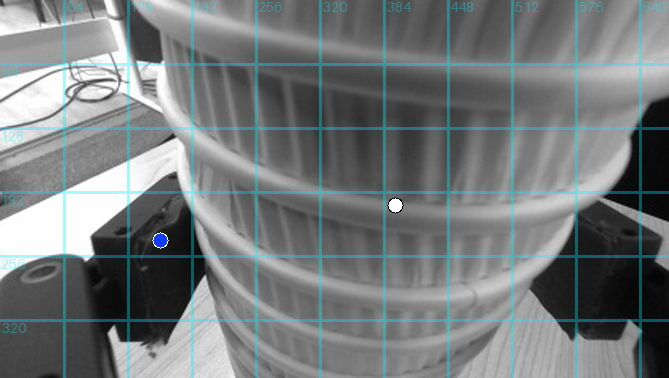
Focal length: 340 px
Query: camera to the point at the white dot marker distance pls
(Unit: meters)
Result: Approximately 0.042 m.
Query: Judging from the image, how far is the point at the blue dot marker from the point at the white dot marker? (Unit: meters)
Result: Approximately 0.052 m.
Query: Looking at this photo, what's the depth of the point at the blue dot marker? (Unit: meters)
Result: Approximately 0.070 m.
